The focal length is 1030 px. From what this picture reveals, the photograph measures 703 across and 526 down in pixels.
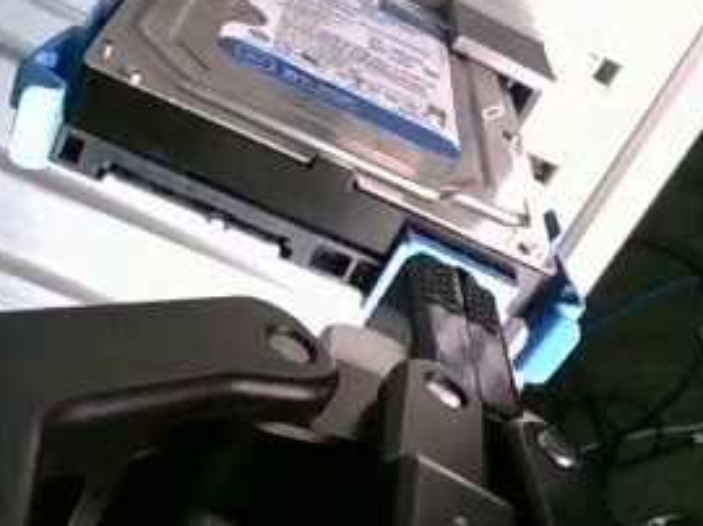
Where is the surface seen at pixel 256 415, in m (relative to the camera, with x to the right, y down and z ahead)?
(-0.010, 0.017, 0.110)

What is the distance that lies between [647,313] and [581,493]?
1.287 meters

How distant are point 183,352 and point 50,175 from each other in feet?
0.943

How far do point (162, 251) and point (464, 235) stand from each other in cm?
20.3

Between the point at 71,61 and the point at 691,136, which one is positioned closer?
the point at 71,61

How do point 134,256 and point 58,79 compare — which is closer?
point 58,79

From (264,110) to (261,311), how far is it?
9.5 cm

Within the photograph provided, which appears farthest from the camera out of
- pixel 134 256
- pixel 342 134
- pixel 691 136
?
pixel 134 256

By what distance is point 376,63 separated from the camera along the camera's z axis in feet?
0.863

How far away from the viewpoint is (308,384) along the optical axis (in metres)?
0.112

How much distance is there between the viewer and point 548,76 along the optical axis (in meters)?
0.310

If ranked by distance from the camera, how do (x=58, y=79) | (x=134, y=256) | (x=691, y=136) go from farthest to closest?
(x=134, y=256)
(x=691, y=136)
(x=58, y=79)

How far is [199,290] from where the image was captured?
1.296ft

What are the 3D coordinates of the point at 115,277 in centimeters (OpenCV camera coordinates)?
(-8.9, 0.6, 39.3)

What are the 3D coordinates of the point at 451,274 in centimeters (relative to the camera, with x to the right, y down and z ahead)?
(1.7, 0.2, 17.0)

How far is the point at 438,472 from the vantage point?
100 millimetres

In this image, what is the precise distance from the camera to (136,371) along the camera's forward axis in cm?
9.8

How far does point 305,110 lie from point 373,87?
1.37 inches

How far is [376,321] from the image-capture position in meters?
0.160

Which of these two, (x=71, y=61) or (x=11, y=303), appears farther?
(x=11, y=303)

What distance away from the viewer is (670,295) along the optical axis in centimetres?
133.7

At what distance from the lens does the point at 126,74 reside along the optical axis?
7.70 inches

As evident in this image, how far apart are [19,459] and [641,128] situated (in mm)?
319
